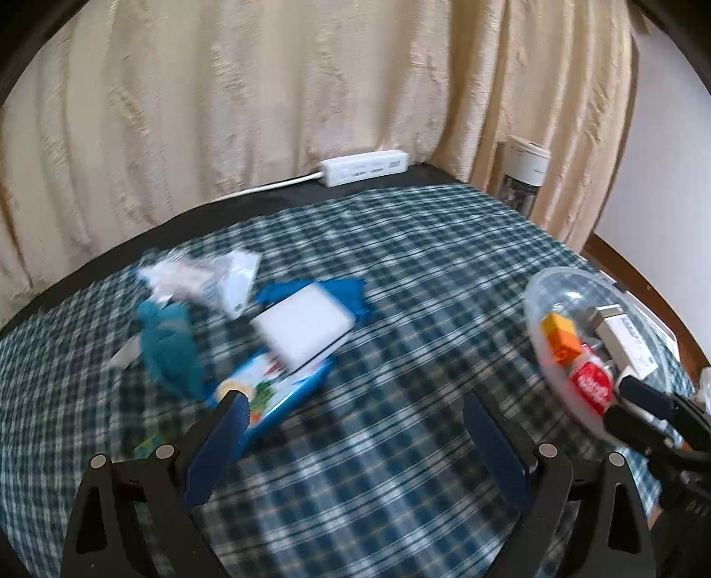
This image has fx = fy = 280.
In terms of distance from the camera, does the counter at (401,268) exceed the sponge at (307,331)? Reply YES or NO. YES
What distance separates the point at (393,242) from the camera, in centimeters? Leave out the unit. 33
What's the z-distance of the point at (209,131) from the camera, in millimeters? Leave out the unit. 325
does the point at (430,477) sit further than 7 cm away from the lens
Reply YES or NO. YES
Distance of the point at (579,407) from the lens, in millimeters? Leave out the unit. 137
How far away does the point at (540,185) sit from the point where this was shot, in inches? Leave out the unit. 21
